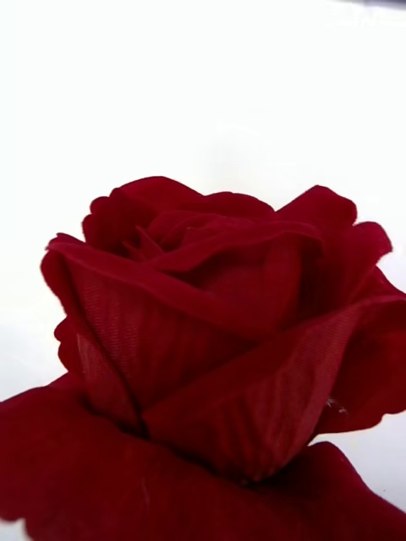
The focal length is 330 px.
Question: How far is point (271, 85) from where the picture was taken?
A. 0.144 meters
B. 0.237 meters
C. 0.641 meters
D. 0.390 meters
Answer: B. 0.237 meters

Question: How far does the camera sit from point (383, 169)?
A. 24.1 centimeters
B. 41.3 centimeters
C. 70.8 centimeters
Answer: A. 24.1 centimeters

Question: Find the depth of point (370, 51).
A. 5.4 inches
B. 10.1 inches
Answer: B. 10.1 inches

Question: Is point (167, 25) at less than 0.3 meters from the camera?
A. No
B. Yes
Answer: B. Yes

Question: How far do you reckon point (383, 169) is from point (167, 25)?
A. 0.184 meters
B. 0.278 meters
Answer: A. 0.184 meters

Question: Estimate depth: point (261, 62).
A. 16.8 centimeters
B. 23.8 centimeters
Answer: B. 23.8 centimeters

